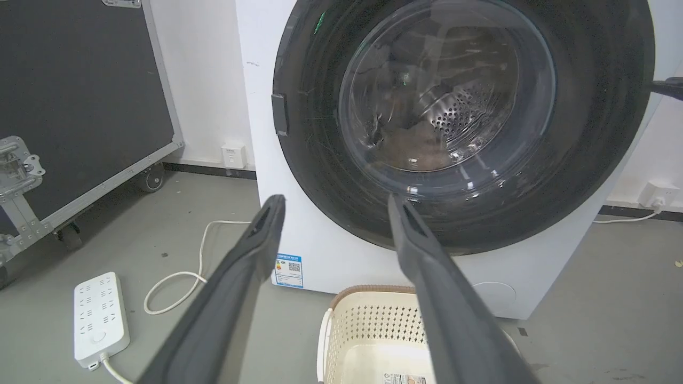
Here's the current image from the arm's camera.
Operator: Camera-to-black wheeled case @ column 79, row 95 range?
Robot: Approx. 69.3 cm.
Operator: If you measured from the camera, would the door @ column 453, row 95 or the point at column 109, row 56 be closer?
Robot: The door @ column 453, row 95.
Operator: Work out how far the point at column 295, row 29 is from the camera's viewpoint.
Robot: Approx. 34.1 cm.
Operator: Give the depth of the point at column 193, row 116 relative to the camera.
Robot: Approx. 107.1 cm.
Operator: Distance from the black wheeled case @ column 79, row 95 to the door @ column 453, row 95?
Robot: Approx. 95.7 cm.
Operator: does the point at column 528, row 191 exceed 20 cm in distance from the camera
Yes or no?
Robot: Yes.
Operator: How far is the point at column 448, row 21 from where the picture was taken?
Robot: Approx. 35.0 cm.
